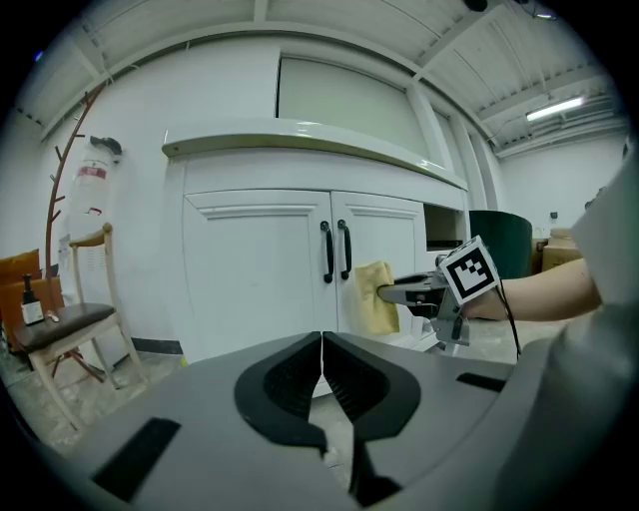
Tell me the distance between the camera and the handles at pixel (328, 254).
29.0 cm.
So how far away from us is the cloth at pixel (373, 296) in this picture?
28.1 cm.
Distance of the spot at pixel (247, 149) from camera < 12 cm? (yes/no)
No.
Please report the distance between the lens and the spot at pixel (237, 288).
25.6 cm.
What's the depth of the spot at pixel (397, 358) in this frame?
6.4 cm.
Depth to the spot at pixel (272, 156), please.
26.0 cm.
